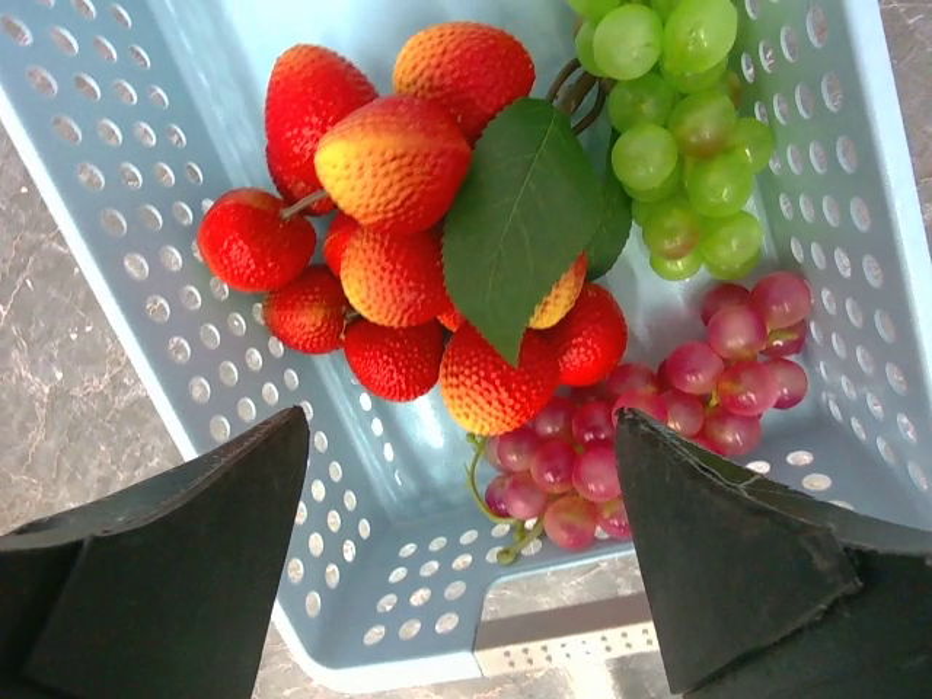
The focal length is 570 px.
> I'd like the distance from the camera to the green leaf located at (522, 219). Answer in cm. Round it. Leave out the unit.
15
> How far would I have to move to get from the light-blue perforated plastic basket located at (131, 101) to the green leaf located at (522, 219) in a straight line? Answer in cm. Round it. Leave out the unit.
15
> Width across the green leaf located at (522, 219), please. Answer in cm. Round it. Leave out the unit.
3
